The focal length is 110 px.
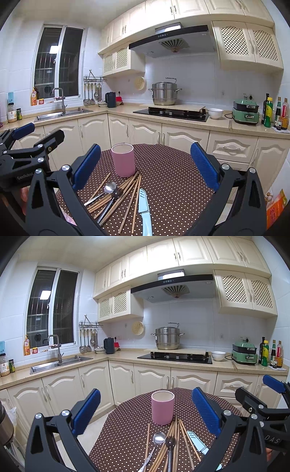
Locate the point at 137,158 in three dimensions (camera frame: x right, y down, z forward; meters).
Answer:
(-0.040, 0.233, 0.526)

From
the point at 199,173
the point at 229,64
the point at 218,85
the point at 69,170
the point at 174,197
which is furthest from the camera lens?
the point at 218,85

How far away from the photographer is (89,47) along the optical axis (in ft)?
5.35

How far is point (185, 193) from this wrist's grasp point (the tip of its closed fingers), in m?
0.32

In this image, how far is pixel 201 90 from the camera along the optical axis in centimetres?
124.9

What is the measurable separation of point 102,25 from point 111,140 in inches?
83.20

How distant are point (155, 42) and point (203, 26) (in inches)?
20.52

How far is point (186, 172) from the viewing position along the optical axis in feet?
1.30

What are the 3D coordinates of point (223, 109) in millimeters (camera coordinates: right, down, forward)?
(925, -26, 1103)

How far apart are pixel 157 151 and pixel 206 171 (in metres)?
0.54

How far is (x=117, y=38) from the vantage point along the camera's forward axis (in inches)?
54.47

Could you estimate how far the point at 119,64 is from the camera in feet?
5.23

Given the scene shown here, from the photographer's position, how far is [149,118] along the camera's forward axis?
1.06 m

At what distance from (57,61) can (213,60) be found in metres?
2.29

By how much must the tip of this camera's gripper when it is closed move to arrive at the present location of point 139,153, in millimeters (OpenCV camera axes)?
(-33, 187, 439)

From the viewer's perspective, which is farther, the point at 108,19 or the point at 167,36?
the point at 108,19

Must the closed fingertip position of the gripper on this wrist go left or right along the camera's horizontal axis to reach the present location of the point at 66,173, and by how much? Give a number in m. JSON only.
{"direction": "left", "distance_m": 0.058}

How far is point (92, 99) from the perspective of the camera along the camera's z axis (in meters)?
1.84

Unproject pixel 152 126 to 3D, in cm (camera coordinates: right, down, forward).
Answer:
(6.7, 14.3, 106.9)

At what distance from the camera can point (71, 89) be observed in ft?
5.21

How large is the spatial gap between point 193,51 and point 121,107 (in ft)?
4.19

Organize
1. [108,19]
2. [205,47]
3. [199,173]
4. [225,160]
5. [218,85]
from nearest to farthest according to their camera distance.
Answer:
[199,173]
[225,160]
[205,47]
[218,85]
[108,19]

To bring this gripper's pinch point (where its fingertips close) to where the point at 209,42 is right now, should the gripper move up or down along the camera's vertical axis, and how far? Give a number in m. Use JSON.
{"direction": "up", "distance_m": 0.726}

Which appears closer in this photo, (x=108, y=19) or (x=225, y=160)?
(x=225, y=160)

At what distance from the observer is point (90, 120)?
130.9 cm

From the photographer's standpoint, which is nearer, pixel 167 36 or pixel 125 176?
pixel 125 176

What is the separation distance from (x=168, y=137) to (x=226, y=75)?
3.254 feet
